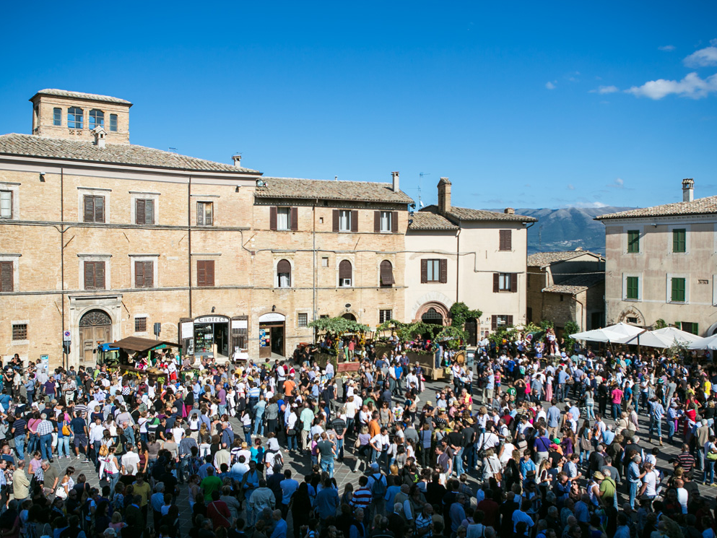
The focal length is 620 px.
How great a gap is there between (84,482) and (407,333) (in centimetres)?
1991

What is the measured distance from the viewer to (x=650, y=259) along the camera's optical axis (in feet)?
107

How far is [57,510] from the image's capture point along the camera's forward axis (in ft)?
32.8

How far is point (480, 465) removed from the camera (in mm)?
13138

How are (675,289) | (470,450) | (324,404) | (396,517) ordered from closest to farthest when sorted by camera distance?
(396,517)
(470,450)
(324,404)
(675,289)

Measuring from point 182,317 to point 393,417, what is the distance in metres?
17.0

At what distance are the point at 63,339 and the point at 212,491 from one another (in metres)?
19.6

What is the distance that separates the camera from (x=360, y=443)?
14.3 m

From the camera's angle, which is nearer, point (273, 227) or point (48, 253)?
point (48, 253)

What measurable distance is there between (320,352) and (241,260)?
7.38 metres

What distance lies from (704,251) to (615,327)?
890 centimetres

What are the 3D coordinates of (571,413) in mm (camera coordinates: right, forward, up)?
(5249, 15198, -3560)

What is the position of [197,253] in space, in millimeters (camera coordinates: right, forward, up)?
(-7977, 30534, 784)

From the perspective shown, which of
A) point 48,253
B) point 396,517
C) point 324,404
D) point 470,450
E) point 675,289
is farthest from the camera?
point 675,289

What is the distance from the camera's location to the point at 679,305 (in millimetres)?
31666

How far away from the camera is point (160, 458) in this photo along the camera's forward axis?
11604mm

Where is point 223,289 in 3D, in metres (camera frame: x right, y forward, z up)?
(-6.82, 31.13, -1.06)

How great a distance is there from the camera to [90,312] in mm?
28115

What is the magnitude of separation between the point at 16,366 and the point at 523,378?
18.8 meters

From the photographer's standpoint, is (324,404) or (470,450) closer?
(470,450)

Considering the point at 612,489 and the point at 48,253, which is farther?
the point at 48,253

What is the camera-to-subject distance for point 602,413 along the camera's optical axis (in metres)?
19.9

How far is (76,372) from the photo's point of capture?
2547 cm
